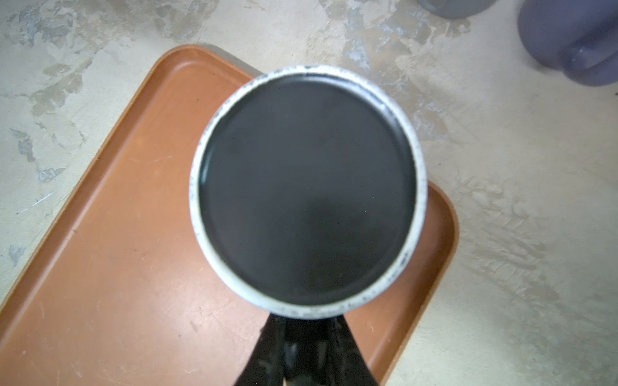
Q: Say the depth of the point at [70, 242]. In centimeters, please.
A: I'd say 18.5cm.
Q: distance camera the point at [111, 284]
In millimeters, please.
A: It's about 178mm away.
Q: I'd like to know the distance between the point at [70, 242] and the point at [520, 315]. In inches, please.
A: It's about 13.9in.
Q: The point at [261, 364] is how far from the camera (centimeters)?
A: Roughly 6.1cm.
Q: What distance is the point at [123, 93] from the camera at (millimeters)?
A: Its depth is about 200mm.
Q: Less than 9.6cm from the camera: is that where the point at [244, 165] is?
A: Yes.
